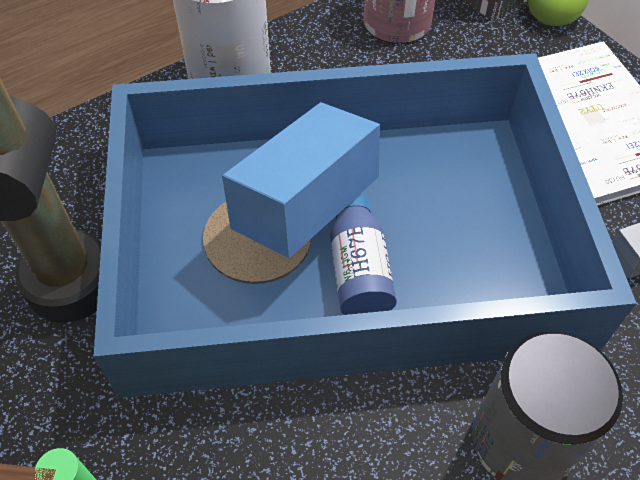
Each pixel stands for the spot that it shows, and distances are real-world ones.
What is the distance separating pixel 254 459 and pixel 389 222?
0.236 m

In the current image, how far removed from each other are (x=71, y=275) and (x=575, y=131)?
0.470m

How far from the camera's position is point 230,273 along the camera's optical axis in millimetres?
608

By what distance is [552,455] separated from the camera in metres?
0.448

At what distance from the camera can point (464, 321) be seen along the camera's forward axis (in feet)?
1.674

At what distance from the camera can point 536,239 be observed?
2.079 ft

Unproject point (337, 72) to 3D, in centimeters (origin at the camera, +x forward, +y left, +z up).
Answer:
(64.6, -1.6, 14.9)

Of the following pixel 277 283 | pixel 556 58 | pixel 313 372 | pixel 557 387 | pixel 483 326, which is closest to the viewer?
pixel 557 387

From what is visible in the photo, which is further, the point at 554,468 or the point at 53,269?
the point at 53,269

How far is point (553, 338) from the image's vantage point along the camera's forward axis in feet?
1.515

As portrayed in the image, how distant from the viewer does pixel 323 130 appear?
0.587 m

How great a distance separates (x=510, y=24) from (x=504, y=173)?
21.5 cm

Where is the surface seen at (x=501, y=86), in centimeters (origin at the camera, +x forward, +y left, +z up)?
(67.3, -16.8, 14.2)

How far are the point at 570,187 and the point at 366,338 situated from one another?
0.211 meters

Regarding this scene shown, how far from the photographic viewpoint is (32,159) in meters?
0.459

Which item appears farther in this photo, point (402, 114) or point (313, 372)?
point (402, 114)

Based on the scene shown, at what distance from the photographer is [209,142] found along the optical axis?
2.270ft
